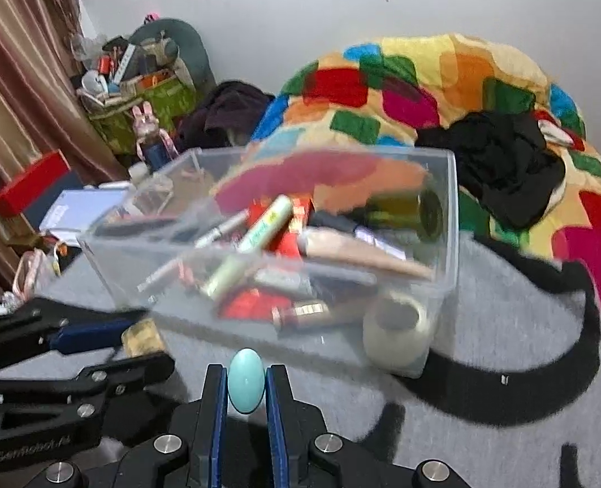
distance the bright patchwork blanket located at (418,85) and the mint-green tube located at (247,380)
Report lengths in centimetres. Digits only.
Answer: 82.3
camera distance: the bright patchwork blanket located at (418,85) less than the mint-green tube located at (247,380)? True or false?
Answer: false
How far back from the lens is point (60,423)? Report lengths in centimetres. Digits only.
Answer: 9.3
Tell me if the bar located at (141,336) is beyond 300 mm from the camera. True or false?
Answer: false
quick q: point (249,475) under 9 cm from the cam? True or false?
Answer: false
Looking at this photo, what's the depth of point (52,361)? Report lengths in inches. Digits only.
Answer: 8.3
